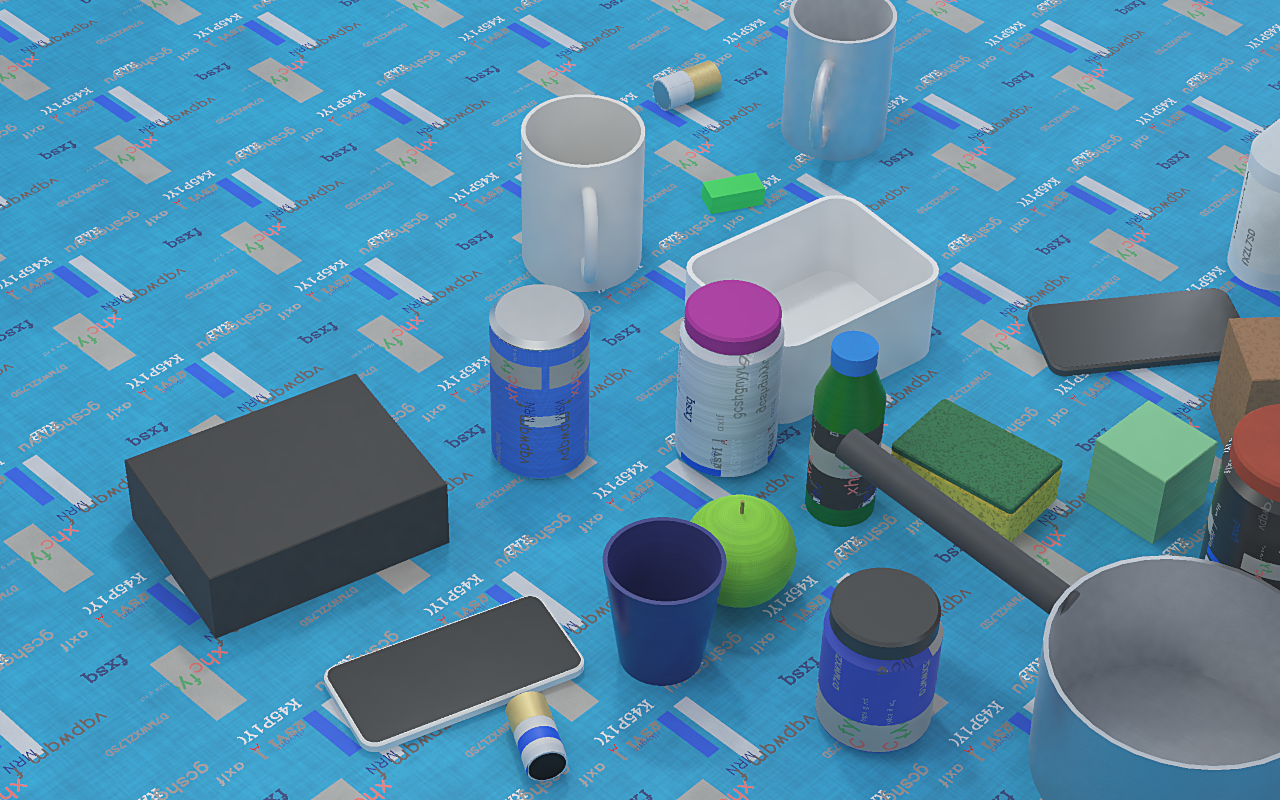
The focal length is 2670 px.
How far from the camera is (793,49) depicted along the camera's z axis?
2033 millimetres

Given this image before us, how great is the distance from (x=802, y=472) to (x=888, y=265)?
0.193 metres

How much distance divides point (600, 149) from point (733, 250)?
14.5cm

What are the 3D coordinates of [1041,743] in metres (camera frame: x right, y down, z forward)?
(0.238, 0.203, 1.579)

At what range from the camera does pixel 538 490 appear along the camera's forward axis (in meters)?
1.788

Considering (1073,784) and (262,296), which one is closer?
(1073,784)

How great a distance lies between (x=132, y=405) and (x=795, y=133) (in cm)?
56.6

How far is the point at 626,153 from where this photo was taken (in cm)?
195.1

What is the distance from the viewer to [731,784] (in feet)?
5.250

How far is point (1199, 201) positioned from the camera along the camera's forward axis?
2045mm

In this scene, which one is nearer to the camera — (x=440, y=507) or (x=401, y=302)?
(x=440, y=507)

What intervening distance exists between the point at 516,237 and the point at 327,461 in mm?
331

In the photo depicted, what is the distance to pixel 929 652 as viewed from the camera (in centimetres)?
157.5

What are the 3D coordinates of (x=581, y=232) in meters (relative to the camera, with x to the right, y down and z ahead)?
(-0.042, -0.120, 1.909)

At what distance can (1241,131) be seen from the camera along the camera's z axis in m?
2.115

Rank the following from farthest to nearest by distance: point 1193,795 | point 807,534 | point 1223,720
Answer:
1. point 807,534
2. point 1223,720
3. point 1193,795

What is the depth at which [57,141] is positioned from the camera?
2.069 meters

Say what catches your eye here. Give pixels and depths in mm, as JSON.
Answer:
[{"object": "jar", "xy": [729, 378], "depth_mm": 1735}, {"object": "block", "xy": [733, 193], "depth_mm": 2013}]
